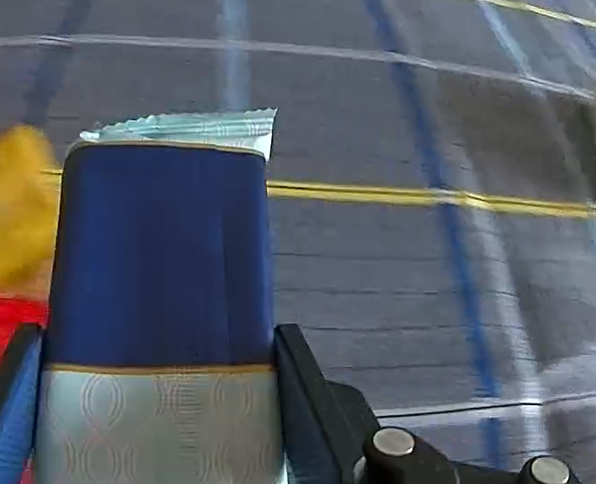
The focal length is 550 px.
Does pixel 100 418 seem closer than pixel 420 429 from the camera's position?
Yes

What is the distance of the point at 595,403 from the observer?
0.708ft

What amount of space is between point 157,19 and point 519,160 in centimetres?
23.6

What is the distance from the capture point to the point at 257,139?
14.4 centimetres

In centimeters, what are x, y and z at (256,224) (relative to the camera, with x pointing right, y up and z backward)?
(-1.0, 0.4, -12.8)

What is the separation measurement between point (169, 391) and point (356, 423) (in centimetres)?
3.8

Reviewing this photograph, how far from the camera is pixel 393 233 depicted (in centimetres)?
25.1

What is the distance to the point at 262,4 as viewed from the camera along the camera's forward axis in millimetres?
344

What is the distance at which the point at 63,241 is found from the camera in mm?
116

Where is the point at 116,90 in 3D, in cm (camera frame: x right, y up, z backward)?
(-9.5, 8.1, -27.3)

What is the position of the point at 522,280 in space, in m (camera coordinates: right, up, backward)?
(0.109, -0.020, -0.249)

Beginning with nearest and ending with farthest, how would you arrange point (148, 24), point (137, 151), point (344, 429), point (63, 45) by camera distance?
point (344, 429), point (137, 151), point (63, 45), point (148, 24)

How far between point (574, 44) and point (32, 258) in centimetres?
43.2

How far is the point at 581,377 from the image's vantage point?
22.2cm

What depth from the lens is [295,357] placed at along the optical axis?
0.107 metres

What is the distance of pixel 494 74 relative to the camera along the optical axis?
1.125 feet

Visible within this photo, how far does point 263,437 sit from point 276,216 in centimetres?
14.9

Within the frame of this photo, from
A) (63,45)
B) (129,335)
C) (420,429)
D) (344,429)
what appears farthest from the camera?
(63,45)

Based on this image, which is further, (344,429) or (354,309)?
(354,309)

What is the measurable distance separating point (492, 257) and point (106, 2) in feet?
0.922

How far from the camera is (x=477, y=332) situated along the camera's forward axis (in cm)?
22.8

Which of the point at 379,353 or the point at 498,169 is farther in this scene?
the point at 498,169

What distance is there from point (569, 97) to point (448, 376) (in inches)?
9.52
